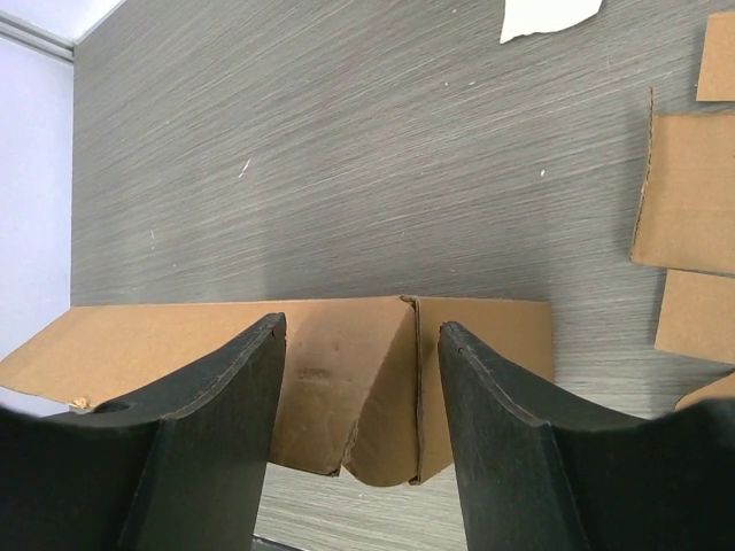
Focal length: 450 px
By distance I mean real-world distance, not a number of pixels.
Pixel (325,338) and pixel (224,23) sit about fifty centimetres from each other.
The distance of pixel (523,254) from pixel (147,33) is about sixty-one centimetres.
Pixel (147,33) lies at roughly sixty-two centimetres from the camera.
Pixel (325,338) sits fifteen centimetres from the camera.
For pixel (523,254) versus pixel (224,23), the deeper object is pixel (224,23).
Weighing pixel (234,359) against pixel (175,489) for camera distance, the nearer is pixel (175,489).
